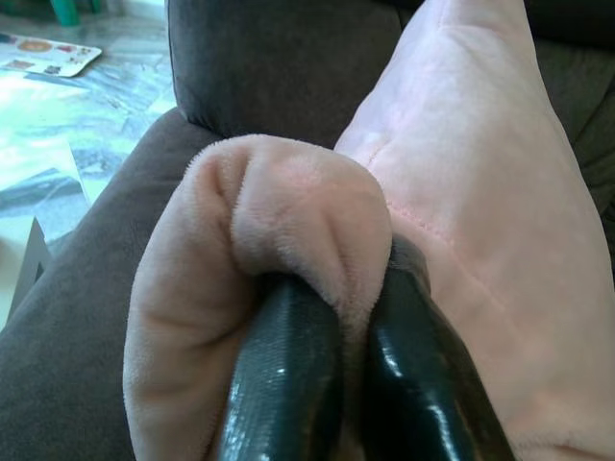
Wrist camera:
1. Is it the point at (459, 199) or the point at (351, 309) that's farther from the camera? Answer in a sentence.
Seen from the camera, of the point at (459, 199) and the point at (351, 309) the further one is the point at (459, 199).
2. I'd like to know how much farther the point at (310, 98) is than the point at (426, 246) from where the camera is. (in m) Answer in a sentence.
The point at (310, 98) is farther from the camera than the point at (426, 246) by 0.365 m.
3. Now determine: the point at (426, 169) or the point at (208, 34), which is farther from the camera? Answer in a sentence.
Of the point at (426, 169) and the point at (208, 34), the more distant from the viewpoint is the point at (208, 34).
